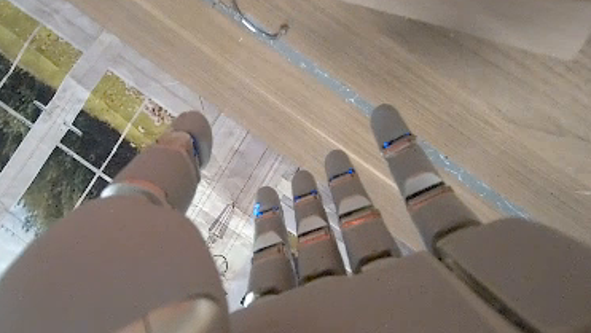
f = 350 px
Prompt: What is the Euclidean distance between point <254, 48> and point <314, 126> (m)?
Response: 0.103

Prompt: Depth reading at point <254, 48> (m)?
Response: 0.312

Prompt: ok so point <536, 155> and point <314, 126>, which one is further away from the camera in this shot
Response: point <314, 126>

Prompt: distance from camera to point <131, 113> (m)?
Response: 0.505

